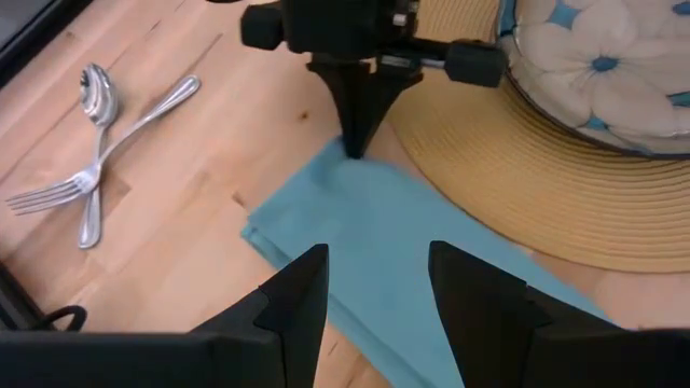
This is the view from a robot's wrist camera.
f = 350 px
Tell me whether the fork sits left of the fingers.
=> yes
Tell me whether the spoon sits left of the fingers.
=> yes
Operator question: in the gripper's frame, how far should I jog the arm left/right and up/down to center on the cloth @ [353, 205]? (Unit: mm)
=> left by 6mm / down by 44mm
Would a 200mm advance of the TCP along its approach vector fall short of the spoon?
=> yes
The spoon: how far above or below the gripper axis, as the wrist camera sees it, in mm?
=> up by 28mm
